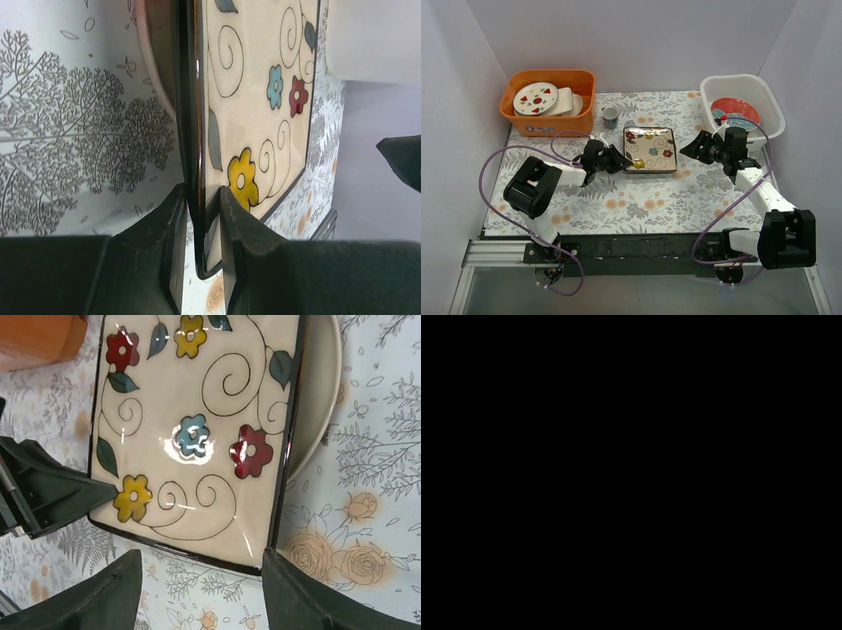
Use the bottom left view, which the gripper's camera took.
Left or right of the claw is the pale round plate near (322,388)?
right
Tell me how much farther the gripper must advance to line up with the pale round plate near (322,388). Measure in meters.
0.140
